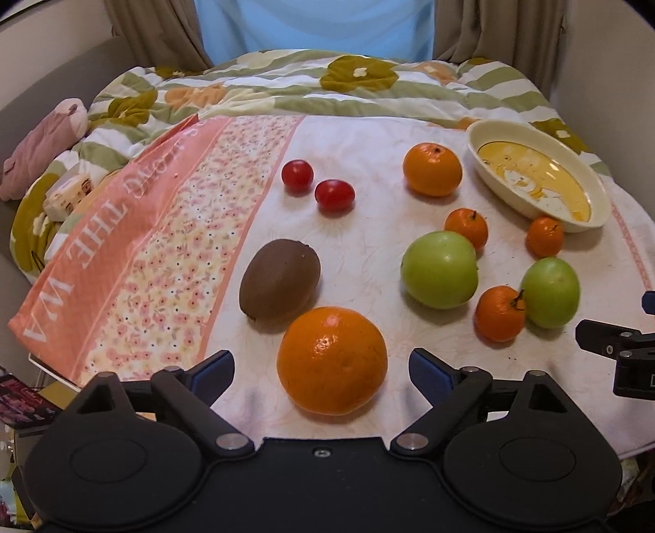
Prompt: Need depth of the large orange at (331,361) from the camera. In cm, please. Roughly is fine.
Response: About 14 cm from the camera.

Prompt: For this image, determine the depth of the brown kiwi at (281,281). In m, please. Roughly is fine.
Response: Maybe 0.20 m.

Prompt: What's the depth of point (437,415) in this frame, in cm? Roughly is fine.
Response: About 7 cm from the camera.

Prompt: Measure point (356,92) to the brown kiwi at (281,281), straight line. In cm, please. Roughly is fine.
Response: Roughly 82 cm.

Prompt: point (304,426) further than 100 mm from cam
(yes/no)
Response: Yes

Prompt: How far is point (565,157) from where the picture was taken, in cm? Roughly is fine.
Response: It's roughly 29 cm from the lens.

